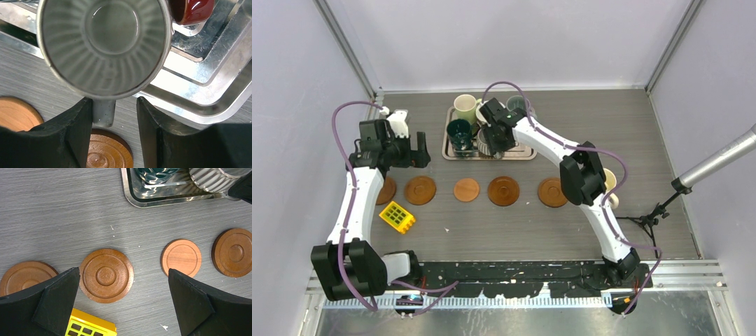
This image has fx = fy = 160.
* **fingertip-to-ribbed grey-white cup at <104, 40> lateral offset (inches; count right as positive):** -0.3
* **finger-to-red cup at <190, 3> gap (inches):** 3.8
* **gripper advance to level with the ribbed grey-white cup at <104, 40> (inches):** 1.1
